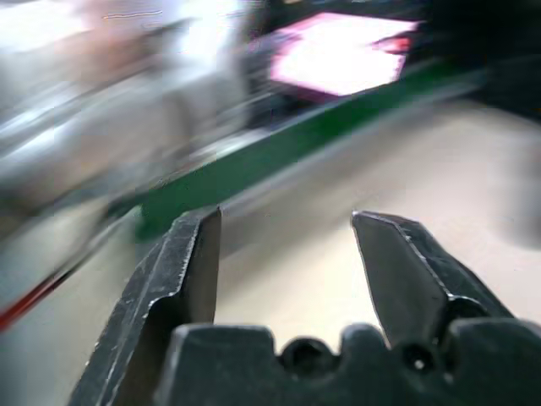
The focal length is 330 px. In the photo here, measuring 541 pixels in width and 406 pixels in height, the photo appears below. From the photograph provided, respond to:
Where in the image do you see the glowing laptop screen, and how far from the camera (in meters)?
(339,64), 0.829 meters

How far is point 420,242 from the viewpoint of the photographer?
74 millimetres

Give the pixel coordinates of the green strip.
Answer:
[279, 152]

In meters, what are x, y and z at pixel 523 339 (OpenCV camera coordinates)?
(0.045, 0.024, 0.058)

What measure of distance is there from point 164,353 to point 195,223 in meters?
0.029

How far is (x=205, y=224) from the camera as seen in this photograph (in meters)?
0.081

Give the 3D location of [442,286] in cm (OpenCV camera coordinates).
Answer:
(3.4, 1.6, 6.4)

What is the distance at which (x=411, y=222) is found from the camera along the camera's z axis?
0.082 meters

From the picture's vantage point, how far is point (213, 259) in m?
0.084

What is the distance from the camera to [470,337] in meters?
0.059

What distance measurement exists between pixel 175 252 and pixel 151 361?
2.1 cm

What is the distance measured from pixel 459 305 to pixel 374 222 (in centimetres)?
3.2

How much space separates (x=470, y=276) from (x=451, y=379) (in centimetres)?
2.2

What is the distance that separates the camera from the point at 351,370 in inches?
2.15

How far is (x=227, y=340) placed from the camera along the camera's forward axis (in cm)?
5.8

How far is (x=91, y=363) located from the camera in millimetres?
61
